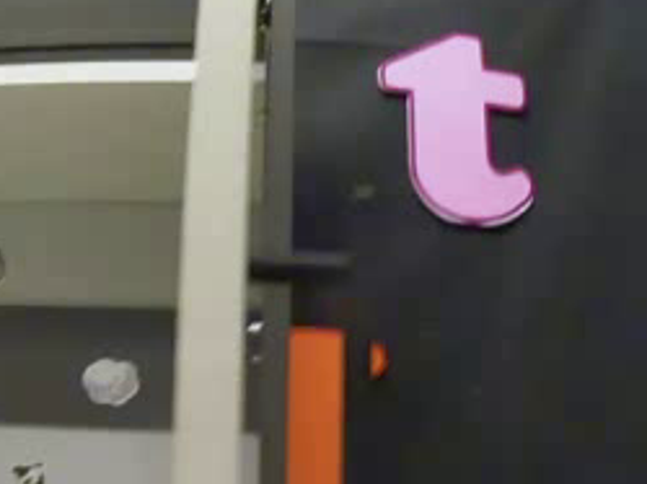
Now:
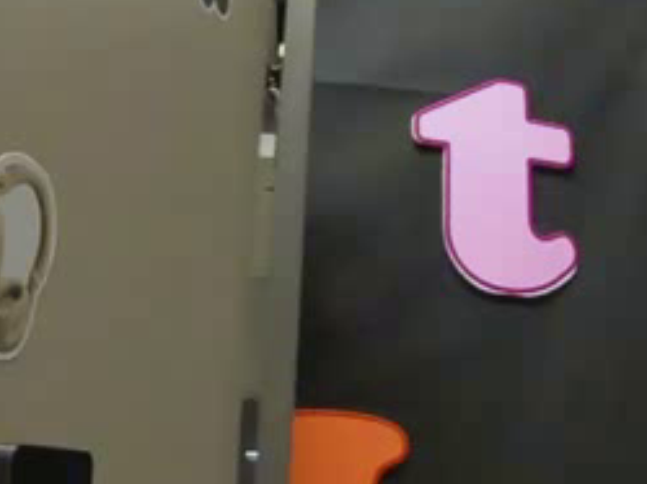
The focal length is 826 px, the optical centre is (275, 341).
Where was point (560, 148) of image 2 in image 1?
[514, 93]
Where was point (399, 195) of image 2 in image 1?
[369, 137]
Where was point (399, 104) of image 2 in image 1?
[367, 57]
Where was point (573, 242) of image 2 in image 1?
[529, 176]
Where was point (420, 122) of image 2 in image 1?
[386, 73]
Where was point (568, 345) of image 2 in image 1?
[527, 268]
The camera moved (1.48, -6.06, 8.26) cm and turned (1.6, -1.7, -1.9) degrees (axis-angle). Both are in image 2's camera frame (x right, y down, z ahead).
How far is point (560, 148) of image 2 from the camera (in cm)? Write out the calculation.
In image 1: (514, 93)
Lens distortion: too large to triangulate
Estimated depth ≈ 82.6 cm
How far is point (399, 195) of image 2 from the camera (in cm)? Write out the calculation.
In image 1: (369, 137)
Lens distortion: too large to triangulate
Estimated depth ≈ 82.4 cm
